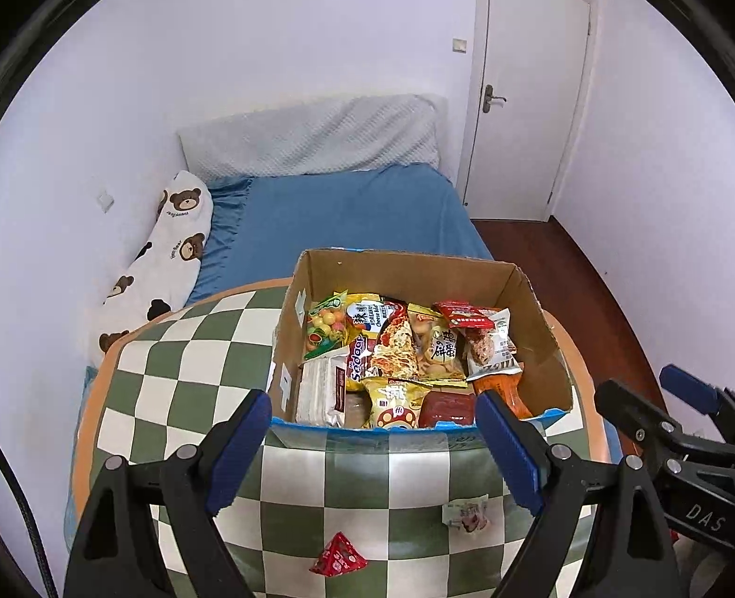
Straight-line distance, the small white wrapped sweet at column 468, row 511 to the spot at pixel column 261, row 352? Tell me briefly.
About 0.37 m.
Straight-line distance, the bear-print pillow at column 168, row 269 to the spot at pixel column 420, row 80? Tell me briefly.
About 1.62 m.
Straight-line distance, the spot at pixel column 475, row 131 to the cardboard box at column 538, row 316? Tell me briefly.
About 1.68 m.
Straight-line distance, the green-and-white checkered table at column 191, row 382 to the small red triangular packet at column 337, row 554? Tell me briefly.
About 0.32 m.
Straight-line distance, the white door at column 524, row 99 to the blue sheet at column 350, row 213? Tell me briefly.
About 1.41 m.
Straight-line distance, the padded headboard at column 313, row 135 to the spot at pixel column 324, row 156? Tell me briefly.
About 0.15 m.
